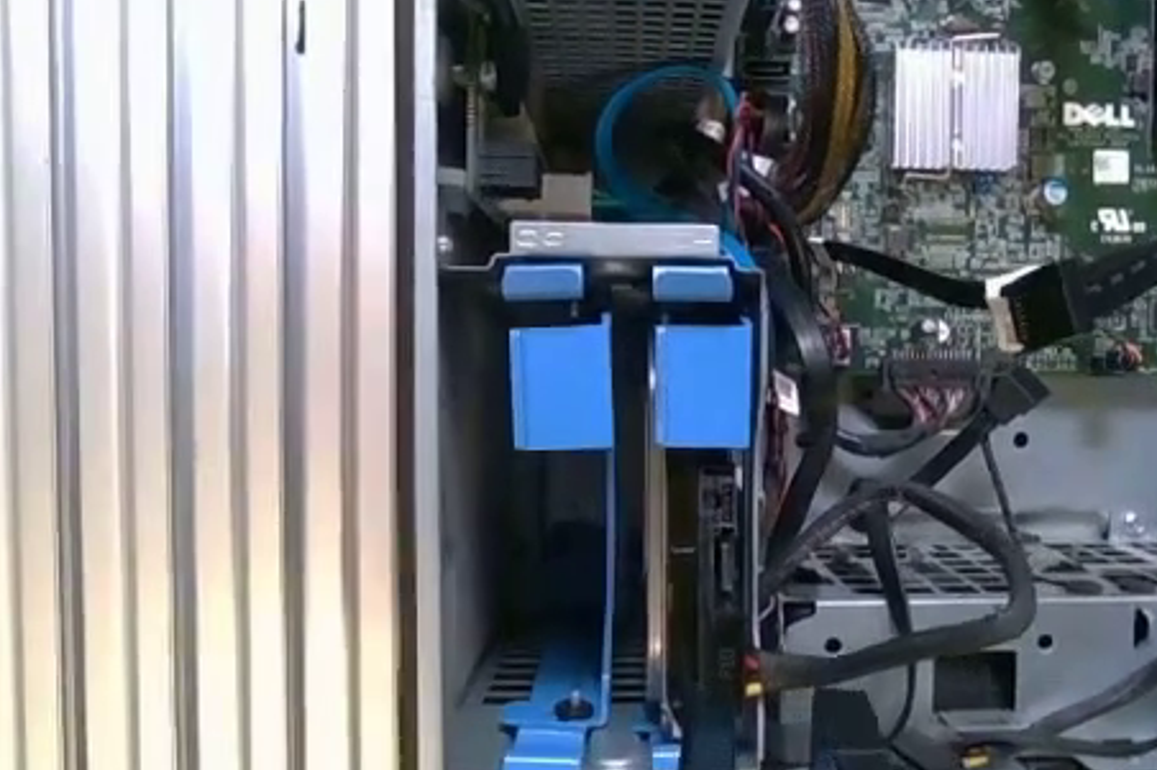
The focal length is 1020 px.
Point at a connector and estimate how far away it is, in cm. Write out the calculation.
Position in the image: (1037, 305)
Edges: (1029, 266), (1049, 346)
Apparent size = sqrt((1049 - 1029)^2 + (346 - 266)^2) = 82 px
True size ≈ 1.5 cm
Distance from the camera = focal length * true size / apparent size = 1020 * 1.5 / 82 = 18.7 cm
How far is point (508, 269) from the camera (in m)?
0.21
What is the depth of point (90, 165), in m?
0.35
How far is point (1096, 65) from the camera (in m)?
0.35
